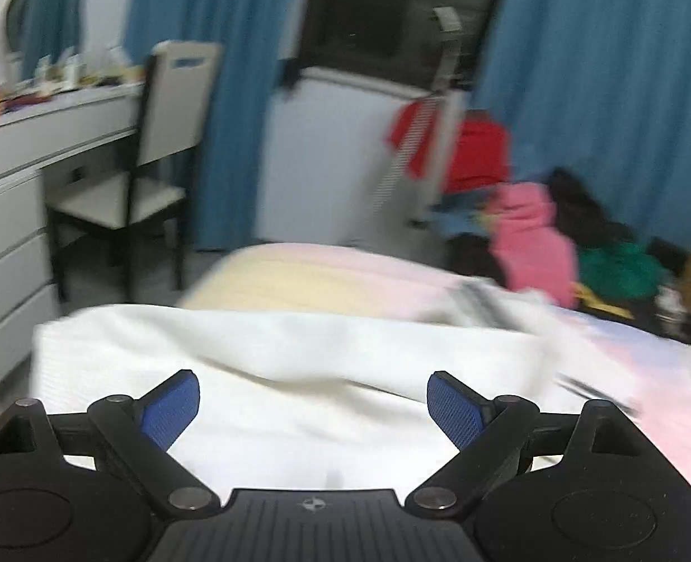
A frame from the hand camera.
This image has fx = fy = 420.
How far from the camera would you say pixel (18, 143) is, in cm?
74.1 centimeters

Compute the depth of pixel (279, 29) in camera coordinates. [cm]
137.6 centimeters

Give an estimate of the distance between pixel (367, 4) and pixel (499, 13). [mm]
560 millimeters

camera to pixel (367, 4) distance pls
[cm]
146.7 centimeters

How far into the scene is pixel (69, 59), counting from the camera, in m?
1.086 meters

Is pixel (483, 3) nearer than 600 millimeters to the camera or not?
no

